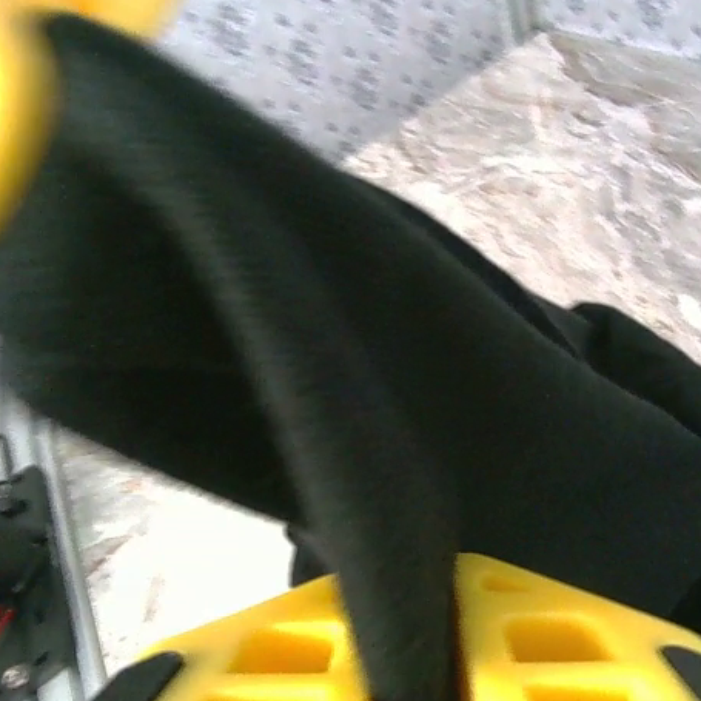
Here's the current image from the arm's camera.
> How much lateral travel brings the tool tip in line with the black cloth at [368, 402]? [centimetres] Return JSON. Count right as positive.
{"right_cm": -0.6}
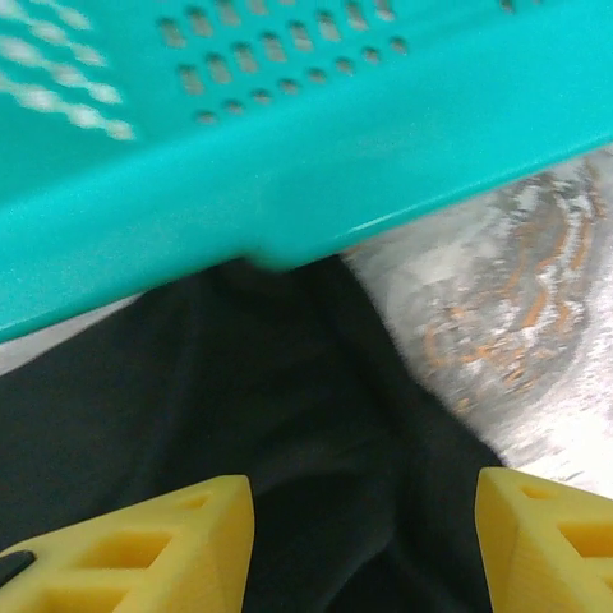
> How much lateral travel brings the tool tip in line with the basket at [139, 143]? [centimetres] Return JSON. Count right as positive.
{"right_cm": -6.4}
